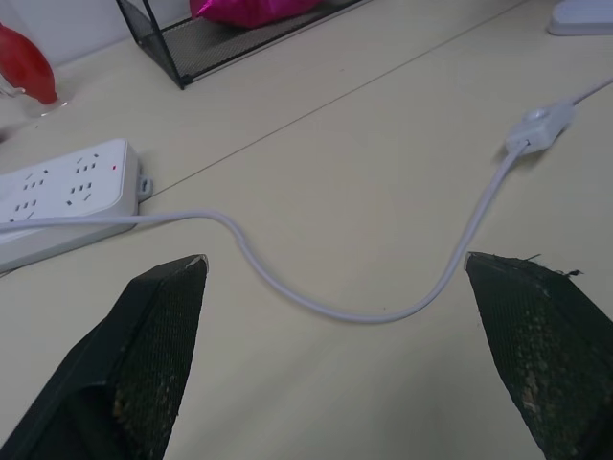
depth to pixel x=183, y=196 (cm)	29
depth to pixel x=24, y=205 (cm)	28
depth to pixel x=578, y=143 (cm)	24
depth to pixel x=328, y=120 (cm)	32
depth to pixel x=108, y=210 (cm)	26
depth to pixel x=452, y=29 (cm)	38
